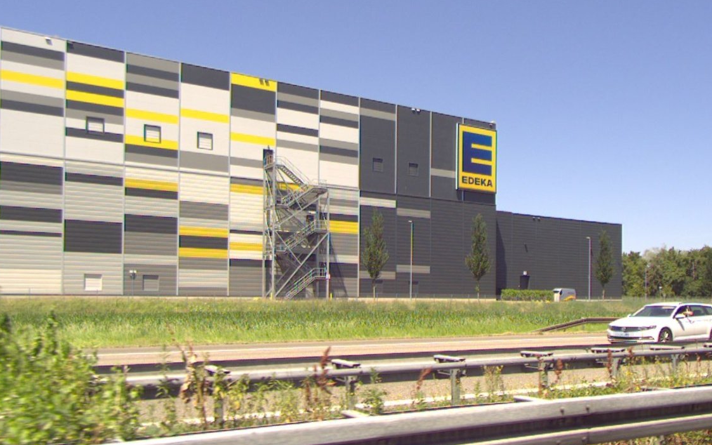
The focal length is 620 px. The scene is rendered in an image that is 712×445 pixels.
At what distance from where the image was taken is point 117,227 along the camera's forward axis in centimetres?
7269

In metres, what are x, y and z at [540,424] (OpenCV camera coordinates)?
(1.15, 1.20, 3.79)

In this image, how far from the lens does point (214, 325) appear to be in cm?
2964

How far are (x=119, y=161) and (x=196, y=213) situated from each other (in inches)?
413

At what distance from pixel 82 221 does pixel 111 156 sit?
797cm

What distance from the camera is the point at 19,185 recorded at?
68103mm

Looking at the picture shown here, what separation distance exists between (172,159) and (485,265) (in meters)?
40.0

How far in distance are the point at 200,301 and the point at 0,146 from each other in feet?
97.3

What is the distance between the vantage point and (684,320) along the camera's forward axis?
20.8 meters

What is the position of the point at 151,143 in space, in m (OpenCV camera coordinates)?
(-24.48, -8.92, 75.63)

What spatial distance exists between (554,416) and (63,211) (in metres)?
74.5

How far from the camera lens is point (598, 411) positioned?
4027 mm

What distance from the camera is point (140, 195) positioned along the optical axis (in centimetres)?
7446

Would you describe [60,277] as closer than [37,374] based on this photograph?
No

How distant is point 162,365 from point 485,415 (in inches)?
124

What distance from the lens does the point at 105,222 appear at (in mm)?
72123

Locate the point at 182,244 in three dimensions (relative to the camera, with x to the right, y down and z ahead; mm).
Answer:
(-21315, 2606, 76545)

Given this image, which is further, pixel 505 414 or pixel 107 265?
pixel 107 265

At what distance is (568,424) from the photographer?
12.6ft

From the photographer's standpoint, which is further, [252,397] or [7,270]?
[7,270]

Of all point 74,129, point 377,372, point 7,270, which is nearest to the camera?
point 377,372

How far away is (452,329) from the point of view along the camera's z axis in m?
27.6

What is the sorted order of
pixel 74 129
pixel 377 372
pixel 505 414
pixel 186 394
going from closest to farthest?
1. pixel 505 414
2. pixel 186 394
3. pixel 377 372
4. pixel 74 129
